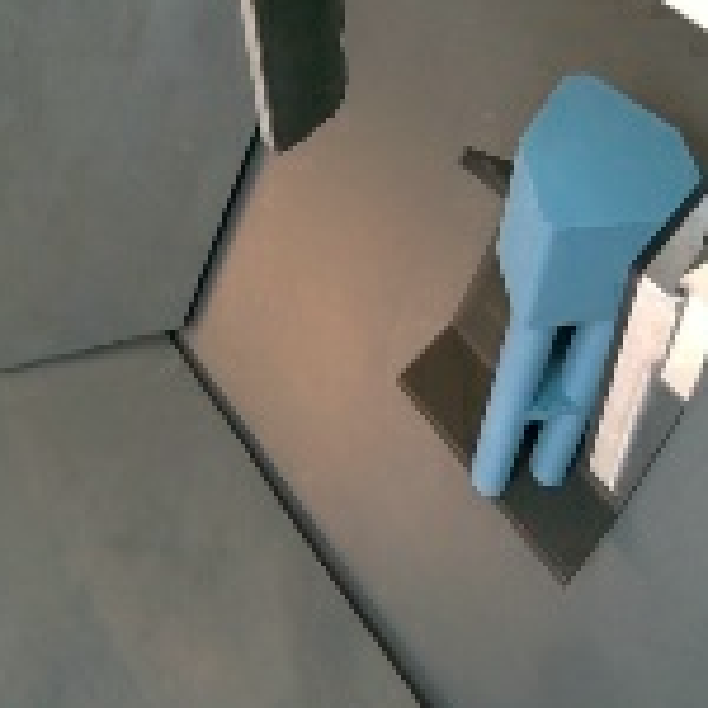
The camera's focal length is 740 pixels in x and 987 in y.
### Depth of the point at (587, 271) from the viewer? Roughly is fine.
about 253 millimeters

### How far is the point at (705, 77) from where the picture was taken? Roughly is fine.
about 334 millimeters

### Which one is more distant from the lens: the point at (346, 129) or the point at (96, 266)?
the point at (96, 266)

